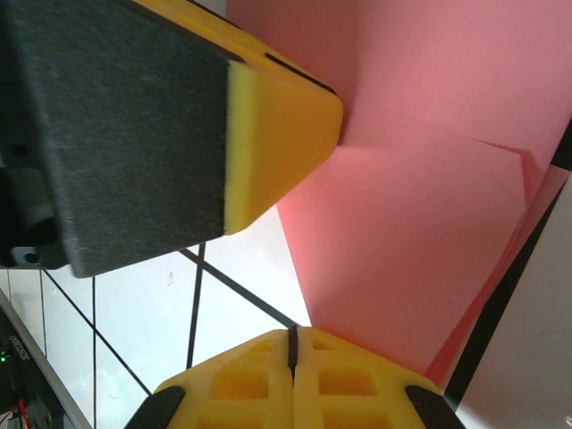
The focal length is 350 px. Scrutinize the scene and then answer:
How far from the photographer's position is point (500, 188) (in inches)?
2.92

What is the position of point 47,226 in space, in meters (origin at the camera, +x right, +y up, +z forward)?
(-0.055, -0.002, 0.082)

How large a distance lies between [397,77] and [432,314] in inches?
2.30

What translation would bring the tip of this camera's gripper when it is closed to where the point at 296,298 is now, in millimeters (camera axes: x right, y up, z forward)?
(1, 8, 23)

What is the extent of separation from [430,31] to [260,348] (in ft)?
0.263

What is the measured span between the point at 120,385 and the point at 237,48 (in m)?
0.227

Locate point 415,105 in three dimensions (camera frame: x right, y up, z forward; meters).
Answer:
(0.030, 0.026, 0.082)

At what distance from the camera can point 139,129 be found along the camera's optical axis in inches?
2.35

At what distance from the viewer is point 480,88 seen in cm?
7.3

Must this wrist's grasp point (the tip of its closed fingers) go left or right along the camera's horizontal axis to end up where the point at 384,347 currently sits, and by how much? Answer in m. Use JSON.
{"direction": "right", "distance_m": 0.025}

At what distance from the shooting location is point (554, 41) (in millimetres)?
65

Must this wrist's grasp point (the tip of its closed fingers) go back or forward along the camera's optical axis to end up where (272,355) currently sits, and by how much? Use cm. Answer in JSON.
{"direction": "back", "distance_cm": 1.8}

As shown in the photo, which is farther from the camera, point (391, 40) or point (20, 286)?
point (20, 286)

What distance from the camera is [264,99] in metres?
0.064

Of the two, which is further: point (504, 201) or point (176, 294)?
point (176, 294)

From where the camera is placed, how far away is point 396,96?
3.34 inches

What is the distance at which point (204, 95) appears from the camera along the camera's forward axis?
59 mm

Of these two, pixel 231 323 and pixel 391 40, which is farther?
pixel 231 323

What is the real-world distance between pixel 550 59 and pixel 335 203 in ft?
0.183

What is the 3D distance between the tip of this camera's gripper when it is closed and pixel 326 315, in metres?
0.018

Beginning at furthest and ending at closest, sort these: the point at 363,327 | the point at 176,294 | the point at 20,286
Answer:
the point at 20,286, the point at 176,294, the point at 363,327

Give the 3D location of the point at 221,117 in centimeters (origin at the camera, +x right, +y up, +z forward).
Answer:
(-1.1, 1.8, 6.2)

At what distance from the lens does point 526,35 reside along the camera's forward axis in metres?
0.067

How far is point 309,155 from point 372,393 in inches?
2.10

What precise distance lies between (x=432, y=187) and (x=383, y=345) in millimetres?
45

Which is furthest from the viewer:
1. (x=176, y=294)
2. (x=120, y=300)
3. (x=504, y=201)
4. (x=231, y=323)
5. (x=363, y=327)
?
(x=120, y=300)

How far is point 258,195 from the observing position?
75mm
